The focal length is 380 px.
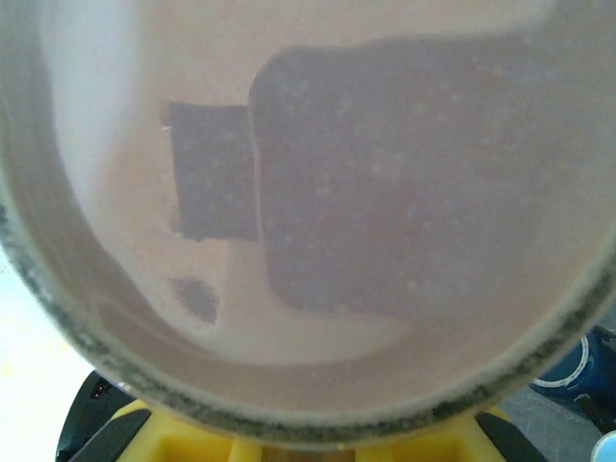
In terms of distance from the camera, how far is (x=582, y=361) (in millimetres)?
328

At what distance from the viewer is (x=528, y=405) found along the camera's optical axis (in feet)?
1.43

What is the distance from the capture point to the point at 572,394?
328 millimetres

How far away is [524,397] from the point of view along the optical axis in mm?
447

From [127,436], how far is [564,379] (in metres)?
0.39

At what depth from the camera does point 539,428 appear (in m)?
0.41

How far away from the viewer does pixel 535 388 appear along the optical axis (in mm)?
358

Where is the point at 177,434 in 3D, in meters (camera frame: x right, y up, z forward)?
(-0.020, -0.031, 0.057)

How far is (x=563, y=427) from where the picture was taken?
0.39 meters

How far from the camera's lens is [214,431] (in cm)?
5.7

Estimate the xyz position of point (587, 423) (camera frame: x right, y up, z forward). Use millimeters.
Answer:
(279, -198, 378)
